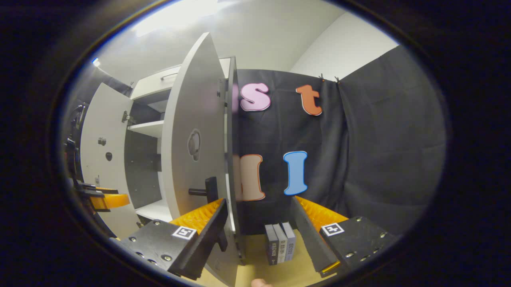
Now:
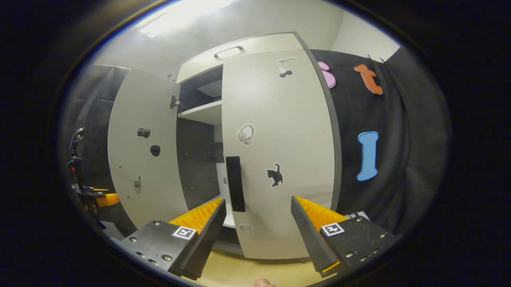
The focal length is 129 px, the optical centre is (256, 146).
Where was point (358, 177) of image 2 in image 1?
[285, 192]
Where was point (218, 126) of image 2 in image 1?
[160, 139]
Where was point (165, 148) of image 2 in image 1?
[116, 155]
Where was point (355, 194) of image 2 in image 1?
[284, 206]
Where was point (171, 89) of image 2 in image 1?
[125, 104]
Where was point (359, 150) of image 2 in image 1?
[285, 168]
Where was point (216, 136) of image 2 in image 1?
[158, 148]
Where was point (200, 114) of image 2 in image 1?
[146, 128]
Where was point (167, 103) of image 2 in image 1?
[119, 118]
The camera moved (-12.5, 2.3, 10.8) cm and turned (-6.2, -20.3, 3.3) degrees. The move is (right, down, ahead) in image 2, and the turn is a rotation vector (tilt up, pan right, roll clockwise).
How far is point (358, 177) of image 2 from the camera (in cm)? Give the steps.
In image 1: (285, 192)
Lens distortion: too large to triangulate
Depth by eye ~ 52.0 cm
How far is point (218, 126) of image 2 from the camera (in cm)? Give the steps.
In image 1: (160, 139)
Lens distortion: too large to triangulate
Depth by eye ~ 67.1 cm
